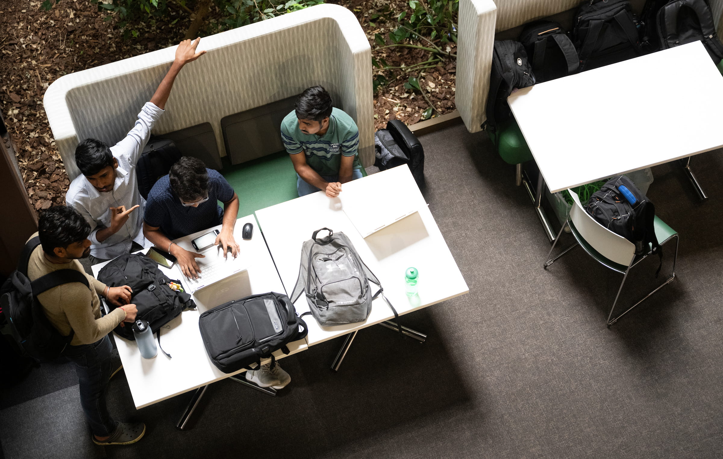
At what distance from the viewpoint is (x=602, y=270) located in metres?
3.76

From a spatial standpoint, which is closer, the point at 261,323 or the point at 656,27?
the point at 261,323

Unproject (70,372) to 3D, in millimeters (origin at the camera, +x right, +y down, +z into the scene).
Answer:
(-1746, 859, 3486)

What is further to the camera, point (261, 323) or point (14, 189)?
point (14, 189)

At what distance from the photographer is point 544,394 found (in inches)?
133

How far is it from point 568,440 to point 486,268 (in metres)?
1.12

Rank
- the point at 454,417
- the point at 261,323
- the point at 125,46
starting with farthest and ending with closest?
the point at 125,46 → the point at 454,417 → the point at 261,323

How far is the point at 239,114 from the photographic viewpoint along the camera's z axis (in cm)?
357

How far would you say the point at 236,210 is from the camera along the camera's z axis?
3.19 meters

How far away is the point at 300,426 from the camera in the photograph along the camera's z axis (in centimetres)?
334

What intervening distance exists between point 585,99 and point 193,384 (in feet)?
8.97

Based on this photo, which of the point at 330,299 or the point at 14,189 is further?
the point at 14,189

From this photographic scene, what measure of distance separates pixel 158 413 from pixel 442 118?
280 cm

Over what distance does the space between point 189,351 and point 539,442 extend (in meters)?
1.97

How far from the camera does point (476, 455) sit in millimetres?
3225

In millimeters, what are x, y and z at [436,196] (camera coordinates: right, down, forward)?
(524, -234, 4074)

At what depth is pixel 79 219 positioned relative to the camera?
7.83 feet

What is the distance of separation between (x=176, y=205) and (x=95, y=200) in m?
0.40

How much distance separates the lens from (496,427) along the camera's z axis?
10.8ft

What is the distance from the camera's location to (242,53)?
332 cm

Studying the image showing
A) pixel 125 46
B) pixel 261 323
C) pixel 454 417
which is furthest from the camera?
pixel 125 46

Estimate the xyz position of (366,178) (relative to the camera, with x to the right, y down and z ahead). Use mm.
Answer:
(28, -285, 3256)

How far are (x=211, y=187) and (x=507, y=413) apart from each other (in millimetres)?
2086
